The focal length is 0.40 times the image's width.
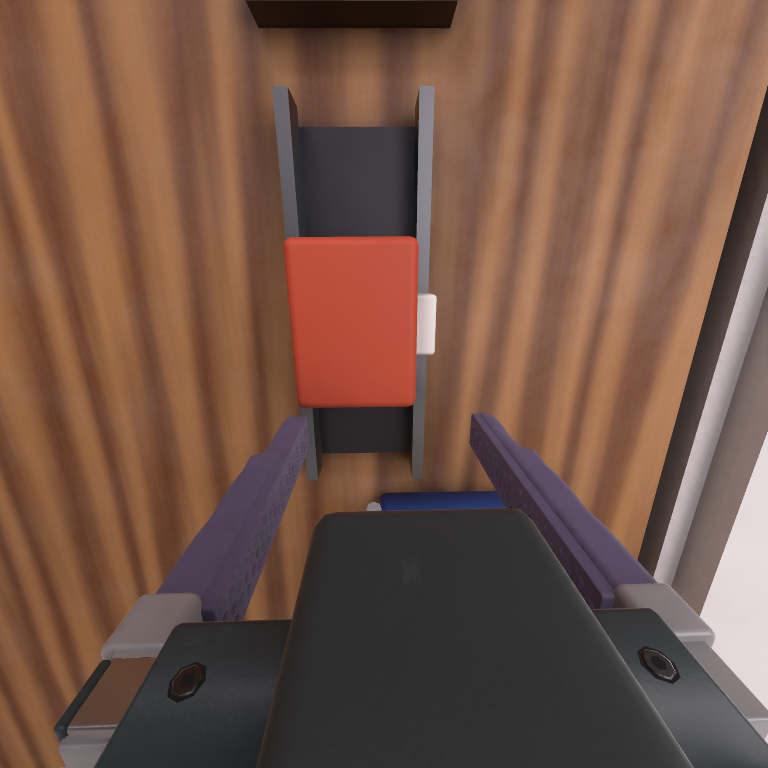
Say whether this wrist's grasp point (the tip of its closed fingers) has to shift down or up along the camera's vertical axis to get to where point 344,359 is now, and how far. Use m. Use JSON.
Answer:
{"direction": "up", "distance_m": 0.035}

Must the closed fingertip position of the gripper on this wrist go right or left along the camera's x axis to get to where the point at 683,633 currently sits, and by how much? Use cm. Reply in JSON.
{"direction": "right", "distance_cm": 5.2}

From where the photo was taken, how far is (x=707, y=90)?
0.665ft

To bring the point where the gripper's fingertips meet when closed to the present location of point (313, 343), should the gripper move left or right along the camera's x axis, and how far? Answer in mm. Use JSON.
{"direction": "left", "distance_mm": 36}

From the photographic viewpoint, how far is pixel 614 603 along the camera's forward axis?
0.071 meters

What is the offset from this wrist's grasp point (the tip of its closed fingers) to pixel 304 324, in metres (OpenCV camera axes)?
(-0.040, -0.051, -0.014)

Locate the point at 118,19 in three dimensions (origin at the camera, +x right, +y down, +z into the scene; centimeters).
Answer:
(-15.0, -20.6, 18.9)

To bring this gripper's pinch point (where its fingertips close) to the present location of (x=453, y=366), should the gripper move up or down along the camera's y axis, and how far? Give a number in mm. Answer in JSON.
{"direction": "up", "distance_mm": 36}

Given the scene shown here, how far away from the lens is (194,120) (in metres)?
0.203

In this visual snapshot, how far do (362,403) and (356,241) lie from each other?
2.94 inches

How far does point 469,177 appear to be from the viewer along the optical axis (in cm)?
21.5

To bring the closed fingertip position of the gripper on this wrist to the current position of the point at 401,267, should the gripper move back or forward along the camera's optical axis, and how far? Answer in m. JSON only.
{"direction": "back", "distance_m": 0.020}

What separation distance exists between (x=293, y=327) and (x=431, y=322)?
66 millimetres

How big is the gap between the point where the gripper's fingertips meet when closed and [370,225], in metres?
0.136

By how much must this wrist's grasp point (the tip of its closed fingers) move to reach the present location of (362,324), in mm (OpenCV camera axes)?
(-13, -51, -13)

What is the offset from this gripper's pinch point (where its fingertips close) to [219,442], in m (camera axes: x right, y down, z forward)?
(-0.135, 0.024, 0.101)

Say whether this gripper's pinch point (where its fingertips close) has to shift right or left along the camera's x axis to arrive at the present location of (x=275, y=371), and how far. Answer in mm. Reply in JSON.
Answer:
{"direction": "left", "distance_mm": 85}

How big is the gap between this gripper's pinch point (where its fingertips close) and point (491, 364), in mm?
122

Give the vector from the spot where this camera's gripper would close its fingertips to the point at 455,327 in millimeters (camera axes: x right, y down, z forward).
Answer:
(49, -64, 76)

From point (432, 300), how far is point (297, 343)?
67mm
